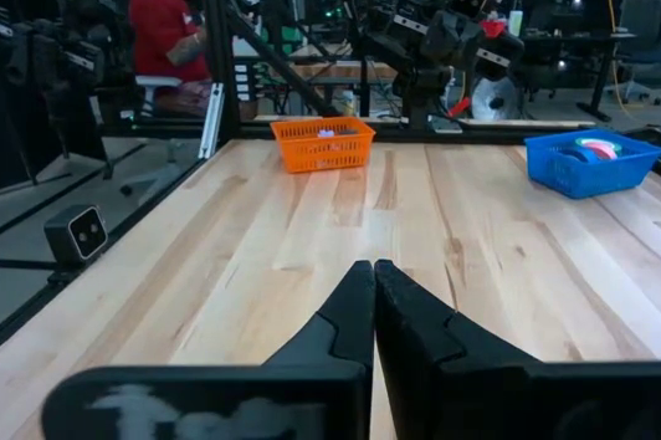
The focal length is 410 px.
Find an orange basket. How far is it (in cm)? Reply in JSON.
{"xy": [312, 153], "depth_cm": 62.0}
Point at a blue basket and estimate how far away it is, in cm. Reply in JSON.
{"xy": [583, 179], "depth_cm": 51.6}
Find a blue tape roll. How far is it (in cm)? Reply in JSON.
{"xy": [583, 153], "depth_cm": 54.0}
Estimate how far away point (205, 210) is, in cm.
52.1
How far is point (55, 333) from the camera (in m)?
0.33
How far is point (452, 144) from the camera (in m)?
0.75
